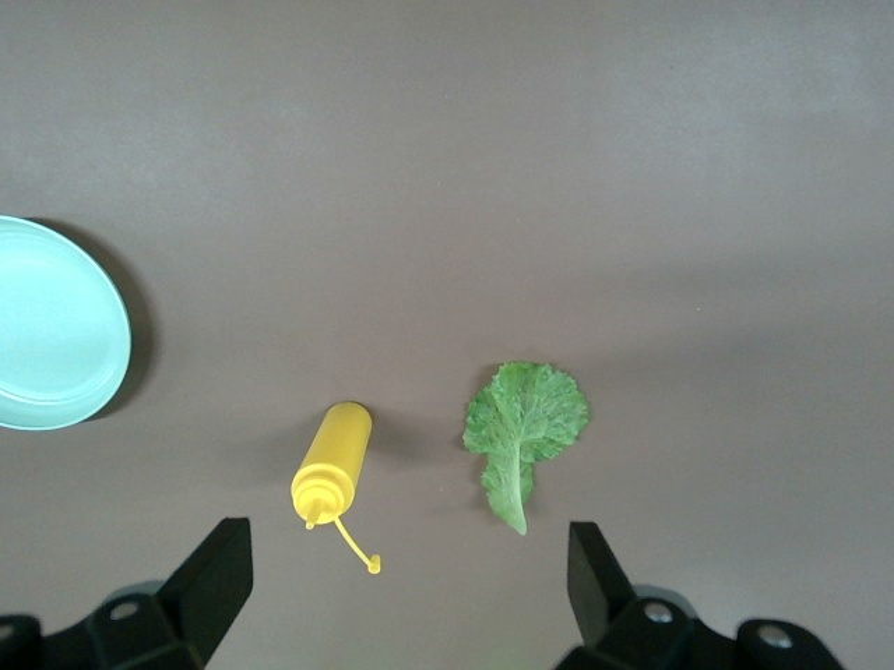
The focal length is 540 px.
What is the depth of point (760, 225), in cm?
50.2
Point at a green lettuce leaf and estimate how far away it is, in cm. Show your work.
Pixel: (528, 415)
Edges: (486, 489), (554, 368)
Apparent span = sqrt((554 - 486)^2 + (489 - 368)^2) = 139 px
Actual span ≈ 14.0 cm
Depth = focal length * actual span / apparent span = 540 * 14.0 / 139 = 54.4 cm
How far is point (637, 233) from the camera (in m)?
0.500
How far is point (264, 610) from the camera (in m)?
0.594
